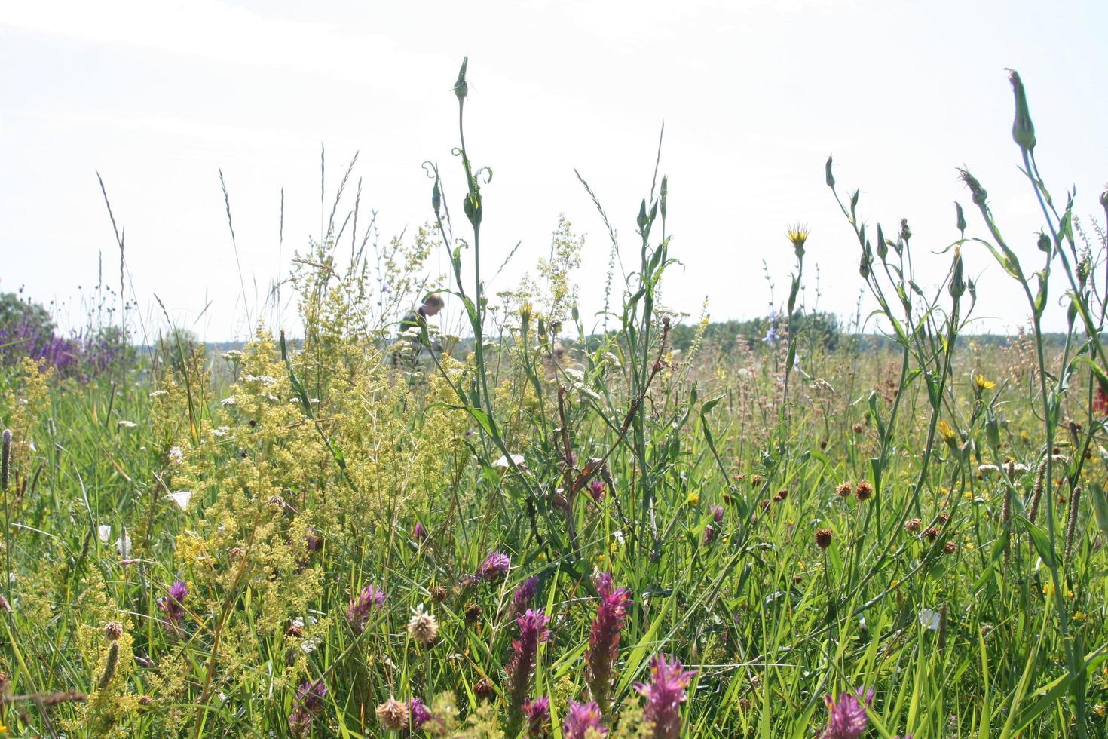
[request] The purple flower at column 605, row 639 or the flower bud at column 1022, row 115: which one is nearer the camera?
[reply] the purple flower
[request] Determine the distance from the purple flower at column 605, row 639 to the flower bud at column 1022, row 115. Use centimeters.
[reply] roughly 37.3 cm
